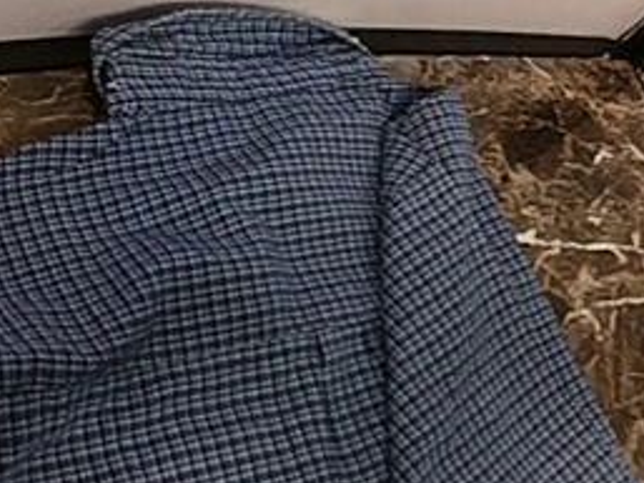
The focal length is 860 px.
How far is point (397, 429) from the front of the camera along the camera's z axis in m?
0.408

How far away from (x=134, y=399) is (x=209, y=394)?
0.120ft

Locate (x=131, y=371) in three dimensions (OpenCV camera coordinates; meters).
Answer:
(-0.083, 0.056, 0.365)

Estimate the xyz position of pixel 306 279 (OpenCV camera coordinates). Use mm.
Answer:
(-8, 19, 435)

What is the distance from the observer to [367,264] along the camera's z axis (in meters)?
0.462

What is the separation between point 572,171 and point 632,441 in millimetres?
202

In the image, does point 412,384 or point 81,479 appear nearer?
point 81,479

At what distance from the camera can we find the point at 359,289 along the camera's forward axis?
44.9cm

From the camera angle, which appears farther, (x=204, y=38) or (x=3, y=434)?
(x=204, y=38)

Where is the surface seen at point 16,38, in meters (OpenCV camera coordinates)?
(-0.171, -0.116, 0.456)

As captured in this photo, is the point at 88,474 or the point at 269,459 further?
the point at 269,459

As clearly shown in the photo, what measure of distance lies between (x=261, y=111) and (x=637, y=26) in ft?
1.525

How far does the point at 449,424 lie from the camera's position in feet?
1.396

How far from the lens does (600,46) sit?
2.459ft

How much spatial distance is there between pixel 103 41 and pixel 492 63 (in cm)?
30.1

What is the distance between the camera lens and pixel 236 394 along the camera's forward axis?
1.280 ft

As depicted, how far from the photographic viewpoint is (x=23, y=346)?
12.85 inches

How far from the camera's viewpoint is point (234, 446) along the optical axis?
1.233 feet

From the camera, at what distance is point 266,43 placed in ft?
1.663

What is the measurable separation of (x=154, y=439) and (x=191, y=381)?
3.2 cm

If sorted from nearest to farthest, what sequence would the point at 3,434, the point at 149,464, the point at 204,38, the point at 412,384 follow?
the point at 3,434 → the point at 149,464 → the point at 412,384 → the point at 204,38

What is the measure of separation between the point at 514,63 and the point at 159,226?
1.120ft

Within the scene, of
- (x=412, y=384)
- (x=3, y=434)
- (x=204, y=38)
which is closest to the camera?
(x=3, y=434)
